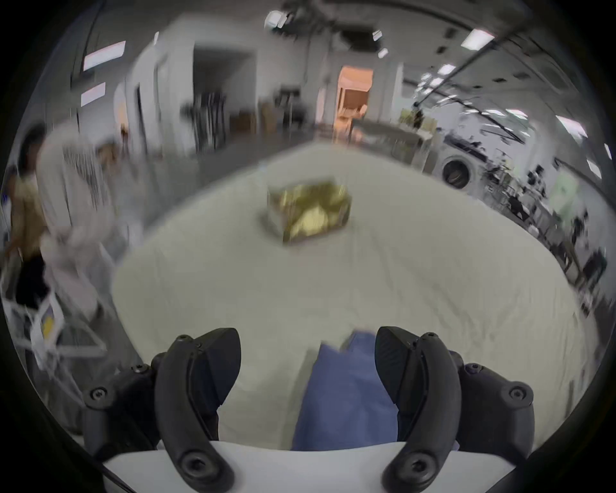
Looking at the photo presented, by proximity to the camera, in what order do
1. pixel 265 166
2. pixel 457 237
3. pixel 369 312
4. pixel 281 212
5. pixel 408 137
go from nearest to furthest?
1. pixel 369 312
2. pixel 281 212
3. pixel 457 237
4. pixel 265 166
5. pixel 408 137

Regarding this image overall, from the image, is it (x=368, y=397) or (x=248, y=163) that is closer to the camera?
(x=368, y=397)

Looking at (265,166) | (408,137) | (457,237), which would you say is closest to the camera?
(457,237)

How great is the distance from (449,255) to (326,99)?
23.829ft

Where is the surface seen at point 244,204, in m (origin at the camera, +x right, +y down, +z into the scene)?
(-0.168, -0.110, 0.447)

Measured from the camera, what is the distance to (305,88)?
4.664 m

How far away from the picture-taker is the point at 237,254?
0.329 metres

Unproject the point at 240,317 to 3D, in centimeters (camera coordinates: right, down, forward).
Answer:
(-10.1, 10.4, 24.3)

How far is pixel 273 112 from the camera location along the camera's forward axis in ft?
14.260

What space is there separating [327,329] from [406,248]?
24.8 centimetres

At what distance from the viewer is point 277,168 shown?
2.115 ft

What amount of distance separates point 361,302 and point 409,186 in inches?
21.53

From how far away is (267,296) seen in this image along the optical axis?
271mm

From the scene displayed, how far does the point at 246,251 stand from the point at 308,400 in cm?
27.1

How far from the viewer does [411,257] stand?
1.109 feet

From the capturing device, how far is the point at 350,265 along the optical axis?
318 millimetres

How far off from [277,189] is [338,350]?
17.71 inches

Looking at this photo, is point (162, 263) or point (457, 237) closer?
point (162, 263)

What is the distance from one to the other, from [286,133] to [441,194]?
5.109m

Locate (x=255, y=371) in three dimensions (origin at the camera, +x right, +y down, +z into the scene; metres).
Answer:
(-0.068, 0.159, 0.191)

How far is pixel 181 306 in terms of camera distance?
0.798 ft

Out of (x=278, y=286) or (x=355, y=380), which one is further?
(x=278, y=286)

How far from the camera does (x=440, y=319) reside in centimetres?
23.7
